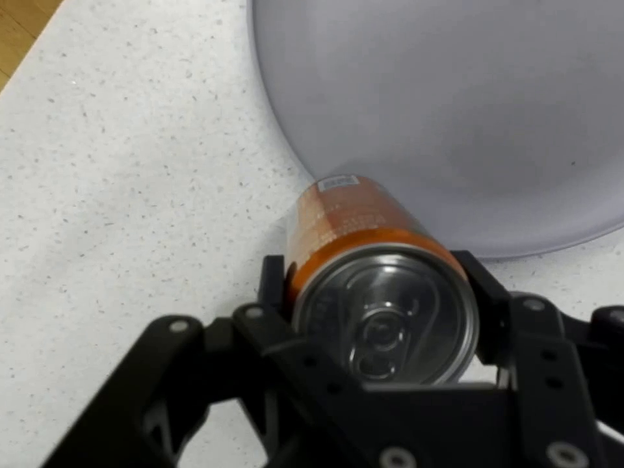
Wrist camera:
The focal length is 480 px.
Q1. The can at (363,208) vs the plate at (444,98), which is nearer the lens?
[A] the plate
[B] the can
A1. B

Q2. The surface at (171,93) vs the surface at (364,225), which is nearer the lens?
[A] the surface at (171,93)
[B] the surface at (364,225)
A2. B

Q3. The surface at (83,116) vs the surface at (45,303), which is nearer the lens?
[A] the surface at (45,303)
[B] the surface at (83,116)
A3. B

Q4. I'd like the distance from the camera to the surface at (503,114).
[A] 26 cm
[B] 55 cm
[C] 17 cm
[D] 38 cm
A4. A

